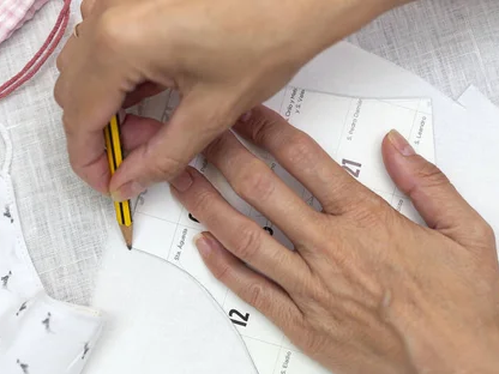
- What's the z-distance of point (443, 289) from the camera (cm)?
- 44.5 cm
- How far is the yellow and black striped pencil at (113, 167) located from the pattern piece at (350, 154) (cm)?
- 11.4 cm
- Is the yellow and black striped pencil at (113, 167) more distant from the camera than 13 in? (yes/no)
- Yes
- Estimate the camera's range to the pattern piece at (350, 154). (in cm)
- 47.8 cm
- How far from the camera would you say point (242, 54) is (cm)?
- 39.9 cm
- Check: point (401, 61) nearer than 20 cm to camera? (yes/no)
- No
